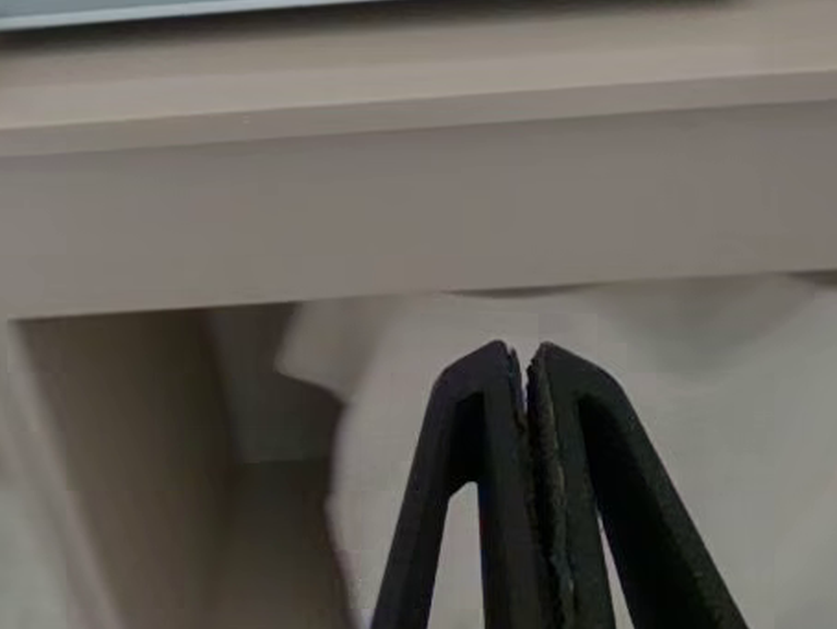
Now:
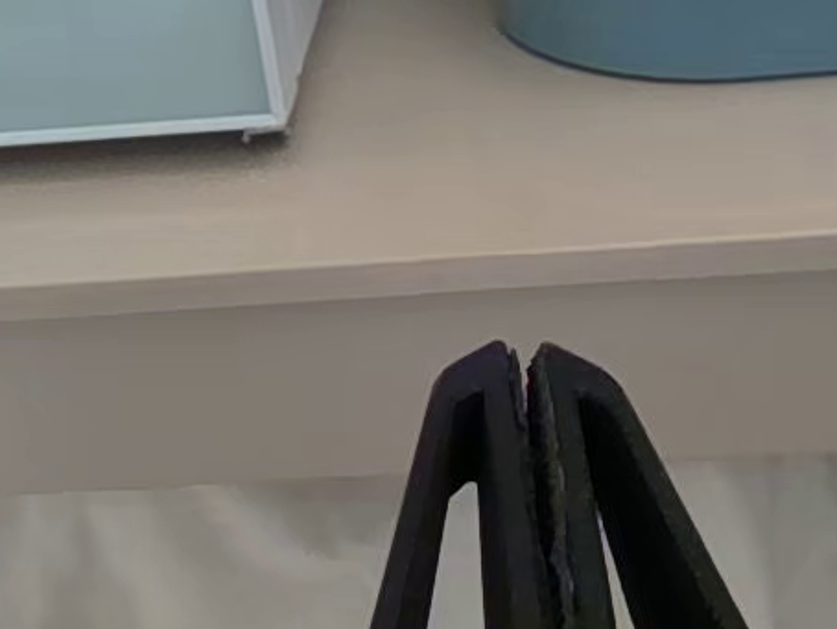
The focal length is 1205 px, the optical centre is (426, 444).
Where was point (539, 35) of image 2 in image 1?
out of view
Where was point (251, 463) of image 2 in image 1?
[716, 253]
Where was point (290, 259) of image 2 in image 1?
[801, 62]
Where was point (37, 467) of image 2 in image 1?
[535, 257]
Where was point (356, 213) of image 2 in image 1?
[833, 34]
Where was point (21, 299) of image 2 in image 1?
[578, 97]
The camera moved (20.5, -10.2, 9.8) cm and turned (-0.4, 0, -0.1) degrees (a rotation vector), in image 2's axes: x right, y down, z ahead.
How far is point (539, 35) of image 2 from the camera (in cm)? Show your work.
Same point in image 1: out of view, so can't triangulate
Depth by eye ≈ 51.9 cm
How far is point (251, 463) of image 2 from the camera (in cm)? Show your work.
Same point in image 1: (716, 253)
Lens distortion: small
Corrected for the turn = (716, 253) rotated by (0.4, 0, 0.1) degrees = (717, 245)
Shift in x = 717 - 251 = 466 px
Pixels from centre = 717 - 426 = 291 px
Depth = (focal length * move right - pixels from centre * move ahead) / shift = (1205 * 20.5 - 291 * 9.8) / 466 = (24702.5 - 2851.8) / 466 = 21850.7 / 466 = 46.9 cm
